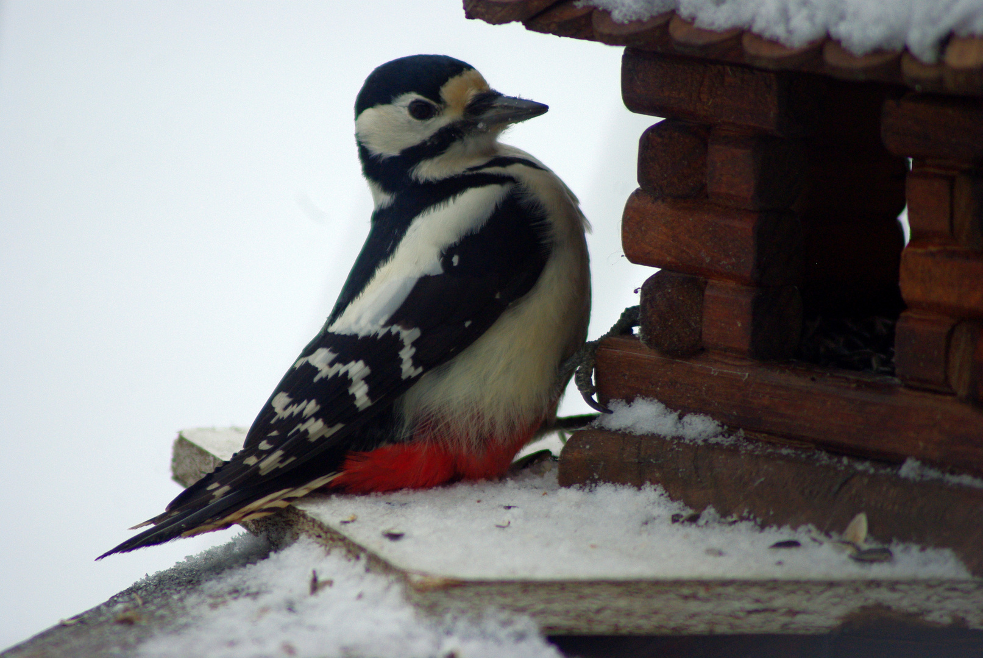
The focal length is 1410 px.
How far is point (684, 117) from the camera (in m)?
0.396
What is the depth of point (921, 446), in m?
0.375
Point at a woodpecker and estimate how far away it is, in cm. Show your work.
Pixel: (422, 314)
Opposite edges: (225, 526), (535, 102)
Span in pixels = sqrt((535 - 225)^2 + (526 - 102)^2) = 525 px
True span ≈ 16.8 cm
Depth = focal length * true span / span in pixels = 1410 * 16.8 / 525 = 45.1 cm
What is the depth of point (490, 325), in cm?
44.5
